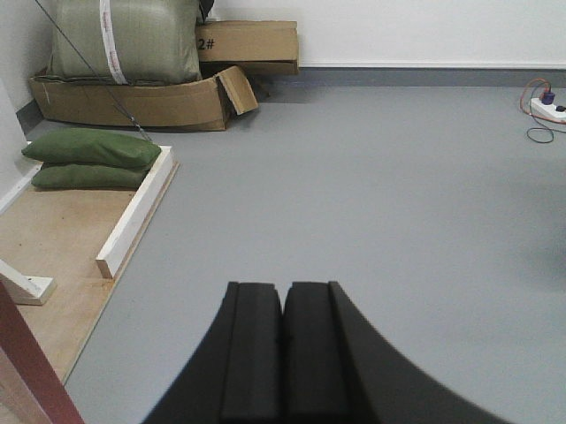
Depth comparison of the spot at pixel (317, 258) and the spot at pixel (435, 60): the farther is the spot at pixel (435, 60).
The spot at pixel (105, 99) has a depth from the camera of 7 feet.
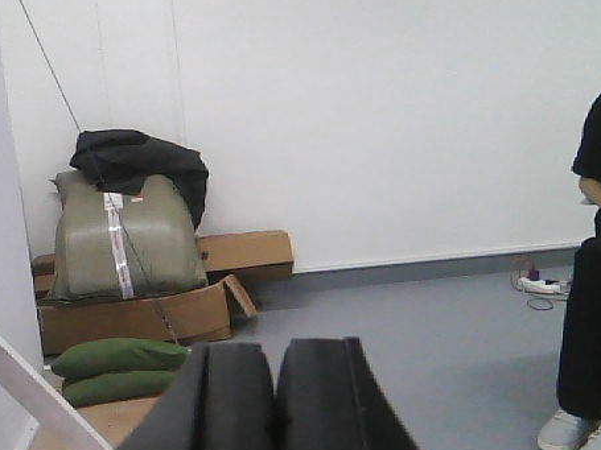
The spot at pixel (264, 104) has a depth from the camera of 10 feet.
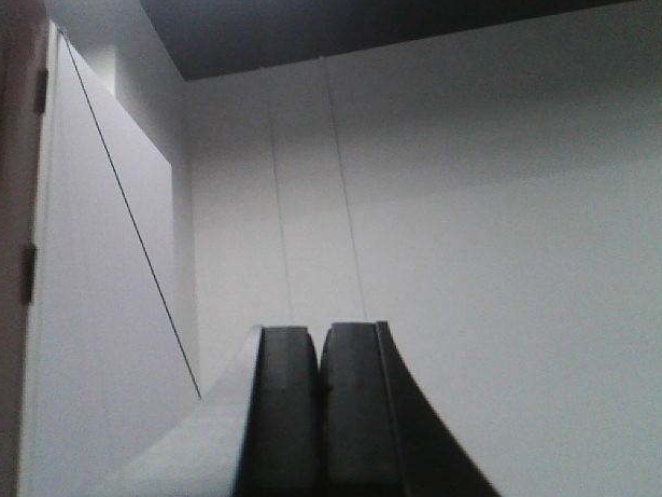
The spot at pixel (460, 315) has a depth from the camera of 8 feet.
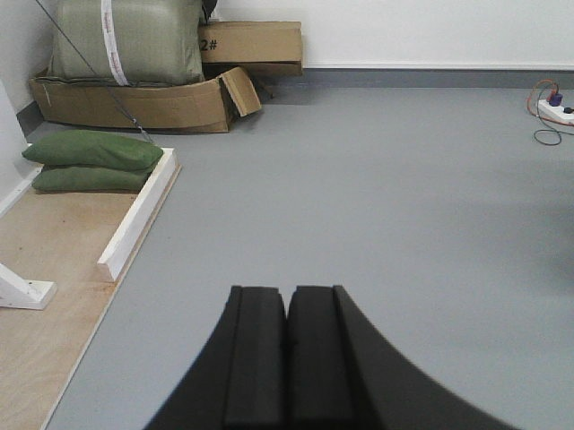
The spot at pixel (480, 242) has a depth from the camera of 5 feet.
